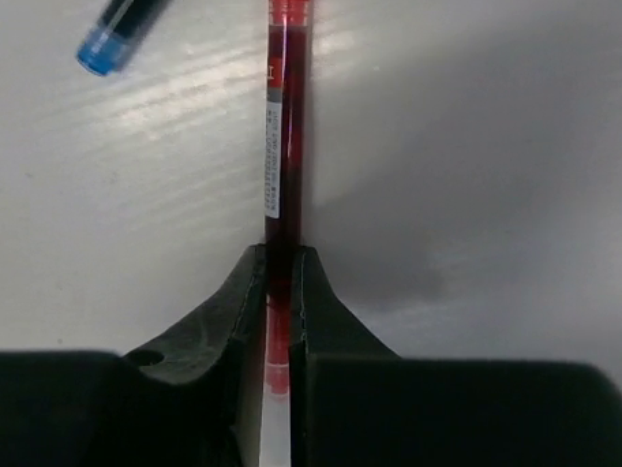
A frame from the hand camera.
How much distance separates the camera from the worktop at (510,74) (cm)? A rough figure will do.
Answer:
13 centimeters
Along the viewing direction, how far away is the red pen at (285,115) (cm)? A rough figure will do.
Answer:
13 centimeters
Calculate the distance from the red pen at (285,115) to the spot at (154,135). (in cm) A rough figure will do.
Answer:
4 centimeters
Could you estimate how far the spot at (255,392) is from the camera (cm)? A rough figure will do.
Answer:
10 centimeters
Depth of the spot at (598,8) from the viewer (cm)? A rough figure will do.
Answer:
12 centimeters
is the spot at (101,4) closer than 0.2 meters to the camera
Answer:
Yep
